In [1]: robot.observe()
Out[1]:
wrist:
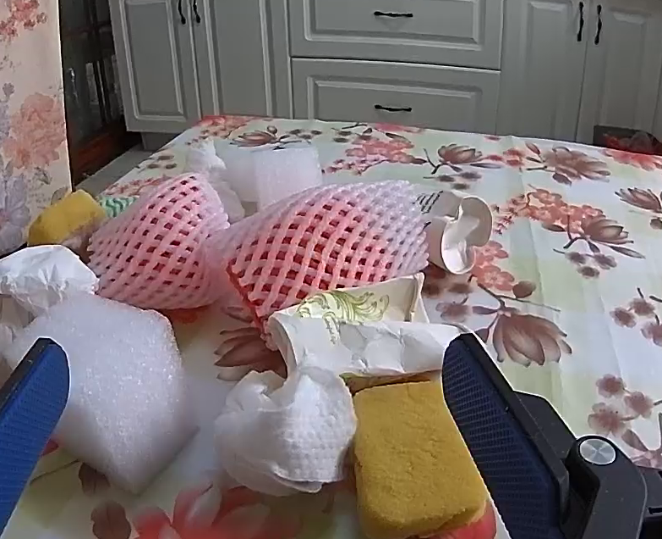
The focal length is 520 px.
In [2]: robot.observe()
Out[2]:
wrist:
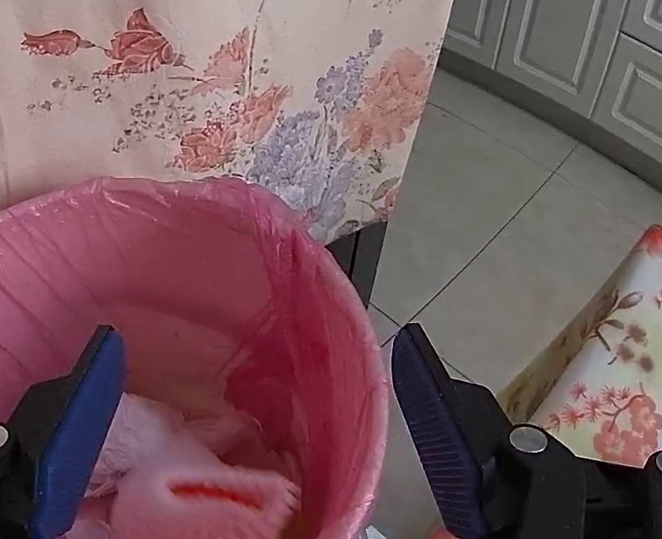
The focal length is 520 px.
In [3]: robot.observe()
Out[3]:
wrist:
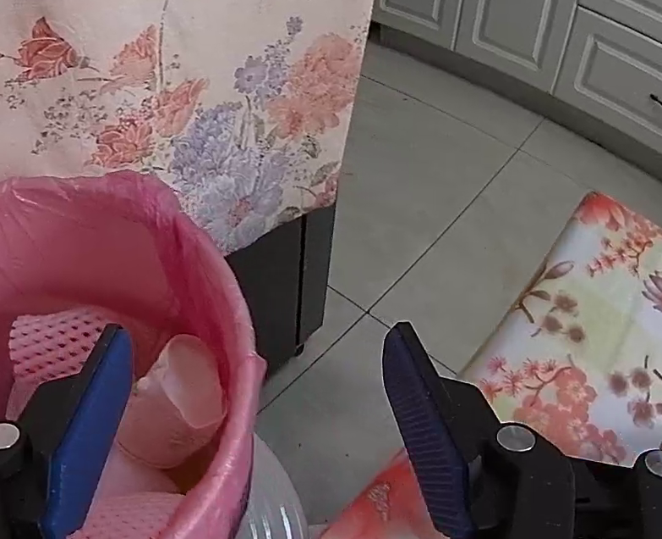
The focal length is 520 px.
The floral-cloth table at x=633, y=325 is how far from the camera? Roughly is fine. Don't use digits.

Thirty-one centimetres

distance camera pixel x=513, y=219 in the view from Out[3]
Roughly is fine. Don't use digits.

One hundred twenty-eight centimetres

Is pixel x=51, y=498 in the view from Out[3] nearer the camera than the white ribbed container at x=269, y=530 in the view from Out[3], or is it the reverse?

Pixel x=51, y=498 in the view from Out[3]

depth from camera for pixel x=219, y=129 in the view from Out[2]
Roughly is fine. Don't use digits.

Thirty-five centimetres

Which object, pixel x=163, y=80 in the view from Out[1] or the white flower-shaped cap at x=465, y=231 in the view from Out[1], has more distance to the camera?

Pixel x=163, y=80 in the view from Out[1]

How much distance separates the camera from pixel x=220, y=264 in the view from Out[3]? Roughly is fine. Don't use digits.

Twenty-three centimetres

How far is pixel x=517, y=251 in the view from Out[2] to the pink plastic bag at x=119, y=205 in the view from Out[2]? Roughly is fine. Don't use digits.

One hundred thirteen centimetres

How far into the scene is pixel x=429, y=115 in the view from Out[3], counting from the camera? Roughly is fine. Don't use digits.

One hundred fifty-six centimetres

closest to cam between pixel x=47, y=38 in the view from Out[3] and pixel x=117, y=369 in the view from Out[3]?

Pixel x=117, y=369 in the view from Out[3]

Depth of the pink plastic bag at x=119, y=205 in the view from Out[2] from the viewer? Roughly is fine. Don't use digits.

Twenty-six centimetres

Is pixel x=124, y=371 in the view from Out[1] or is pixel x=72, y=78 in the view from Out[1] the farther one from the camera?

Pixel x=72, y=78 in the view from Out[1]

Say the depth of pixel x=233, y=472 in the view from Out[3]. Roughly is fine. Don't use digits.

Seventeen centimetres

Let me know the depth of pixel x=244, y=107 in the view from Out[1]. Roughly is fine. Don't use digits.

One hundred eighty-seven centimetres

